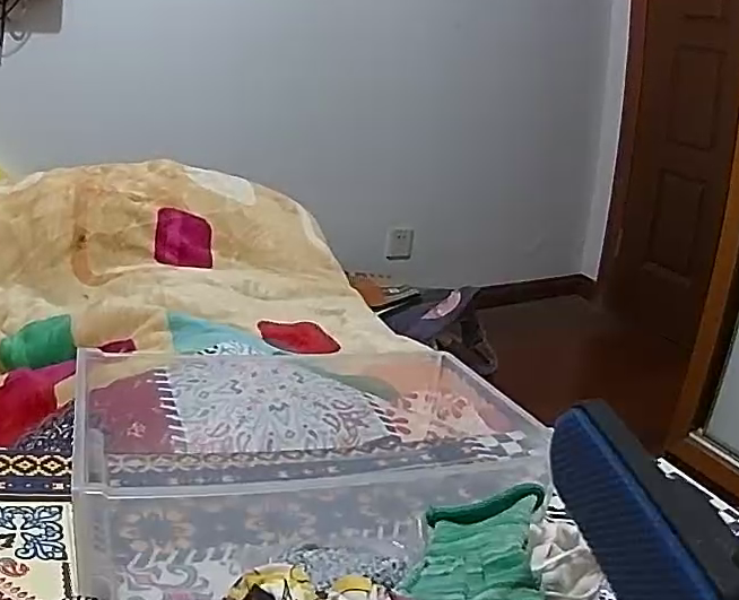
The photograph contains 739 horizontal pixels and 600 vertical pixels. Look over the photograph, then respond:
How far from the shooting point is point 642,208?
90.52 inches

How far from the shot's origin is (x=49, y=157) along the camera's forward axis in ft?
5.110

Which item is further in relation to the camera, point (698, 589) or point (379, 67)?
point (379, 67)

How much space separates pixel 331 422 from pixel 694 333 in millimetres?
1943

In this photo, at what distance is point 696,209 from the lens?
207.5 cm

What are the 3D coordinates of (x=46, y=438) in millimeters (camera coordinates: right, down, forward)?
(-249, 116, 499)

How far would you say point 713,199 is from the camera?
6.582ft

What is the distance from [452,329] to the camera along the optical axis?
1.803 m

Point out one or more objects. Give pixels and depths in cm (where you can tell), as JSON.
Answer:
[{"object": "bunched yellow quilt", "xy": [95, 272], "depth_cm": 84.0}, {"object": "clear plastic bin", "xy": [296, 463]}]

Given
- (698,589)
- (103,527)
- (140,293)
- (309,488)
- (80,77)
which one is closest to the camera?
(698,589)

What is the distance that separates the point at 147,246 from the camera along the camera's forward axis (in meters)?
0.896

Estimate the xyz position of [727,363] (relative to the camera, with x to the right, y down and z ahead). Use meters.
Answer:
(0.805, 0.161, 1.413)

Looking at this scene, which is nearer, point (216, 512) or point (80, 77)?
point (216, 512)

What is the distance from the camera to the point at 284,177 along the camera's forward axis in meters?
1.892

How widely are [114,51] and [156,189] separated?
0.805 meters

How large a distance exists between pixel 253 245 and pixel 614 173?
179.9 centimetres

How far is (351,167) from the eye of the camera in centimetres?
198.2

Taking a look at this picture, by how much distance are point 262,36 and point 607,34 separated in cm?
132.3
